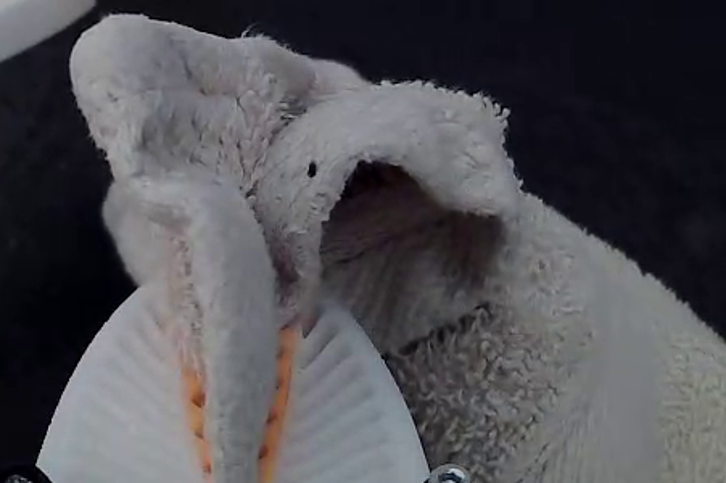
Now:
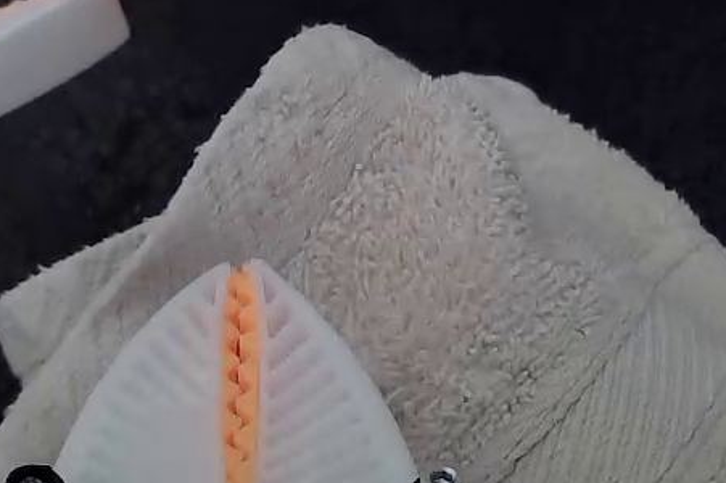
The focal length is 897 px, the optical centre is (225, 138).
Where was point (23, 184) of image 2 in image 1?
out of view
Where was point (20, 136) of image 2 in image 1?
out of view
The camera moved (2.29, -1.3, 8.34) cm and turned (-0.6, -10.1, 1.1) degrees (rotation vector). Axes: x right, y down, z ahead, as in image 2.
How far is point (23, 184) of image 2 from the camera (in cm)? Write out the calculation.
Match in image 1: out of view, so can't triangulate
Depth ≈ 29.7 cm
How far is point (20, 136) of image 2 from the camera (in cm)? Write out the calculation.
Match in image 1: out of view, so can't triangulate
Depth ≈ 31.9 cm
